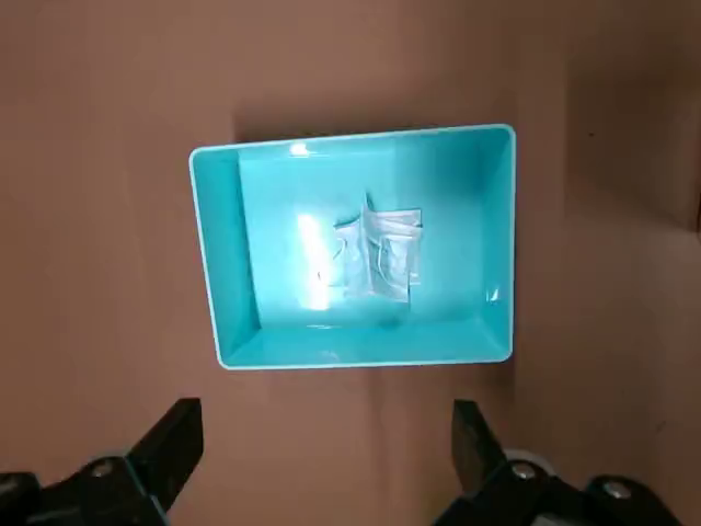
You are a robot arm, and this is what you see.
Report the depth value at the used mask at pixel x=380, y=256.
Answer:
53.5 cm
What's the planar correction from the current tool axis to the used mask at pixel x=380, y=256?
Answer:
right: 3.7 cm; up: 1.7 cm
What up/down adjustment of the end effector, in its own frame, centers it on the blue box at pixel x=223, y=256?
Answer:
up: 2.2 cm
need to line the fingers up with the blue box at pixel x=223, y=256, which way, left or right?
Answer:
left
Along the approach axis, how far is the blue box at pixel x=223, y=256 ahead of the jaws?
Answer:
33.4 cm
